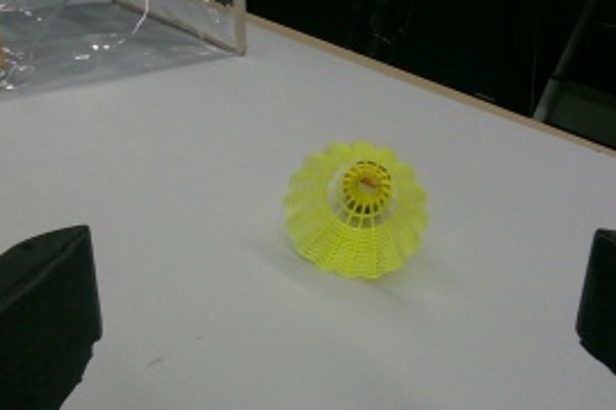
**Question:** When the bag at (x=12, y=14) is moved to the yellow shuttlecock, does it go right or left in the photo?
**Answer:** Right.

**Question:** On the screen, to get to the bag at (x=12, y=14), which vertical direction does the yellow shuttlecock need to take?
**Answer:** Up.

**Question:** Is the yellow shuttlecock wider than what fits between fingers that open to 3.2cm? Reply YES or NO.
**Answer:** YES.

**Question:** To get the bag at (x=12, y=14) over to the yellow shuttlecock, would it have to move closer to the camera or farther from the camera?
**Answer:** Closer.

